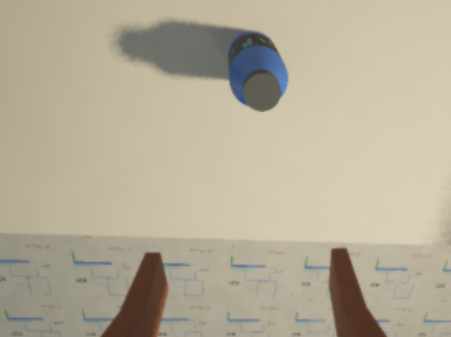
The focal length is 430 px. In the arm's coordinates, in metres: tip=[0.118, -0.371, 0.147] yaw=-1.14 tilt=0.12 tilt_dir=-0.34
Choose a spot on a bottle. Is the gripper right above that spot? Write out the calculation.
Bottle: at (256, 71)
Spot straight below the gripper: (234, 87)
Error right in the picture ≈ 0.017 m
Error up in the picture ≈ 0.018 m
Picture right, in the arm's axes = (cos(yaw), sin(yaw)) = (cos(-1.14), sin(-1.14)) = (0.418, -0.909)
Picture up, in the arm's axes = (-sin(yaw), cos(yaw)) = (0.909, 0.418)
Move = error right × picture right + error up × picture up = 0.017 × (0.418, -0.909) + 0.018 × (0.909, 0.418) = (0.023, -0.008) m
Goal = tip + move = (0.118, -0.371) + (0.023, -0.008) = (0.141, -0.379) m
Length of the move = √(0.023² + (-0.008)²) = 0.024 m
Lined up (within 0.02 m)? 0.024 ≥ 0.02, so no
